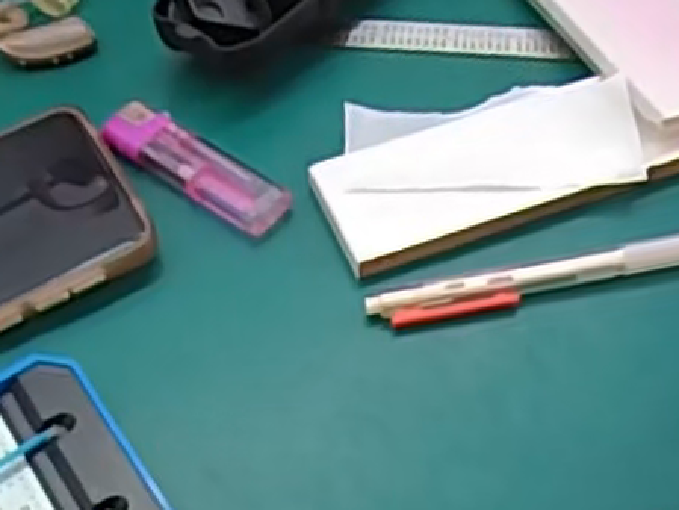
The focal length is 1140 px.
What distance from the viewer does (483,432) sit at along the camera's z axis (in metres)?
0.363

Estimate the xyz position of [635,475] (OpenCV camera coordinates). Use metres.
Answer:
(0.089, 0.066, 0.351)

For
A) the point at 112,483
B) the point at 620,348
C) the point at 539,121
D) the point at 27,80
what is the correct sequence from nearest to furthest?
the point at 112,483
the point at 620,348
the point at 539,121
the point at 27,80

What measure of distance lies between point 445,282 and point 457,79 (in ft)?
0.355

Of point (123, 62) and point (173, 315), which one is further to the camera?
point (123, 62)

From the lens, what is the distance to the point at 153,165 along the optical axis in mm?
429

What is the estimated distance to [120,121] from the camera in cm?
43.8

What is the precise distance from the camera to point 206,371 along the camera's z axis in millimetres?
372

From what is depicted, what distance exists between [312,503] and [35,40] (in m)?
0.237

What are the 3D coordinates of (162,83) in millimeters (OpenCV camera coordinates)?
(-74, -71, 475)

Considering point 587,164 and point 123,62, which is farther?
point 123,62

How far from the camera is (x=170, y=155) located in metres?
0.429

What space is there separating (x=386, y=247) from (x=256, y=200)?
2.05 inches

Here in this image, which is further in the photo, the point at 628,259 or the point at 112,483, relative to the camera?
the point at 628,259

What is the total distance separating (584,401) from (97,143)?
198 millimetres

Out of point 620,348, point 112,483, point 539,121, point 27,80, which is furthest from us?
point 27,80

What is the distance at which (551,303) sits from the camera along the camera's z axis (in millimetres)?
389

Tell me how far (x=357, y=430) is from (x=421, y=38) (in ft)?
0.607

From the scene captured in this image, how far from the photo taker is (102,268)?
0.389 m

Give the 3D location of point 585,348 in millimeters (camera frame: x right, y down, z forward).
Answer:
(80, 31, 379)

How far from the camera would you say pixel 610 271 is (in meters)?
0.392

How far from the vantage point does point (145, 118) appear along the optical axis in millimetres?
441
